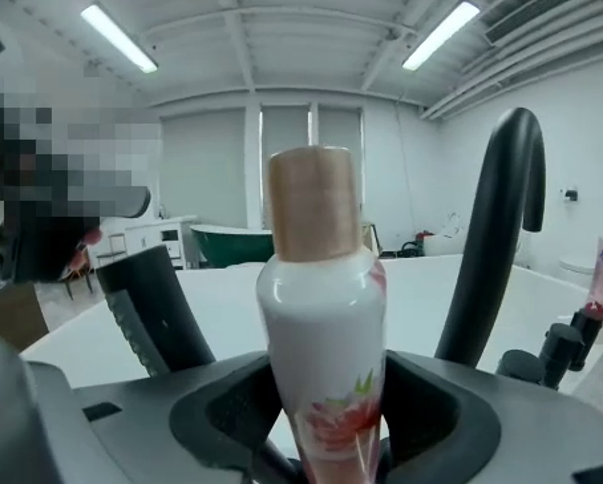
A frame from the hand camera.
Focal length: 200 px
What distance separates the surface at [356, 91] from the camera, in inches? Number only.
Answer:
100.3
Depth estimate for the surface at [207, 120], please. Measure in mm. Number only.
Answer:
2869
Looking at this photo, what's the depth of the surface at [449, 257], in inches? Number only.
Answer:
30.3
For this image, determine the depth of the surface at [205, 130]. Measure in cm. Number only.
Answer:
289.4
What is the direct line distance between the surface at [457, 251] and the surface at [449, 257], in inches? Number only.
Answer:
84.1
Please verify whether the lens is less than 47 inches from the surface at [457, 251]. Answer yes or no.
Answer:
no
